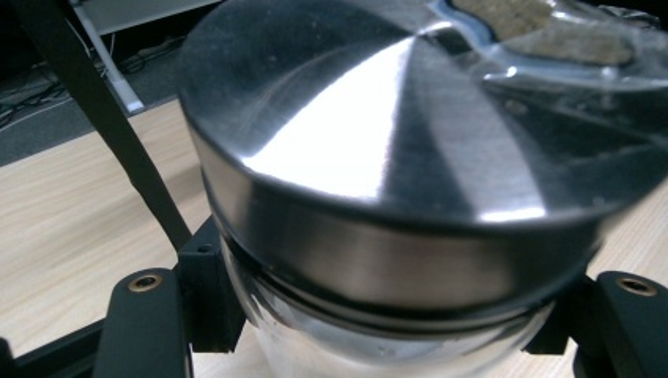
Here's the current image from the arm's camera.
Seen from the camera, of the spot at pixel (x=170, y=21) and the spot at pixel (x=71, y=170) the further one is the spot at pixel (x=170, y=21).
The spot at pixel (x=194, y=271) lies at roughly 0.074 metres from the camera.
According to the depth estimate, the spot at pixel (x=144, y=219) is 0.292 metres from the camera.
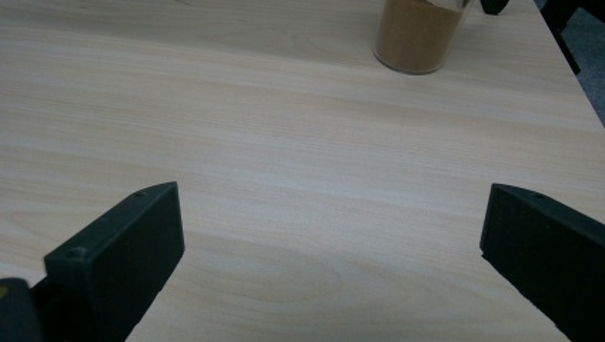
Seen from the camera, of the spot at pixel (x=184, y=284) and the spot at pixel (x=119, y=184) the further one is the spot at pixel (x=119, y=184).
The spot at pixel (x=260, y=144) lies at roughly 0.198 metres from the camera.
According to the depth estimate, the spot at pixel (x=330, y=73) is 0.241 metres from the camera.
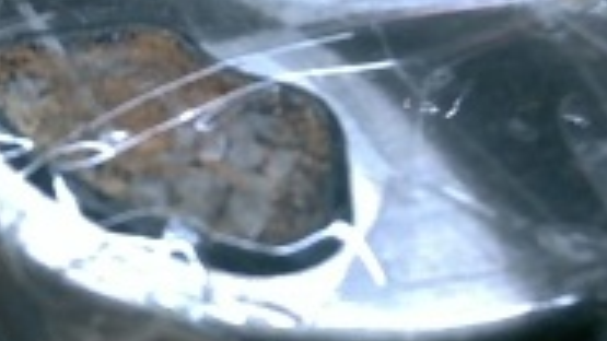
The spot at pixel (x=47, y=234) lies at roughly 0.051 metres from the camera.
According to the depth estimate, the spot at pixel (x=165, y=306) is 0.049 metres from the camera.
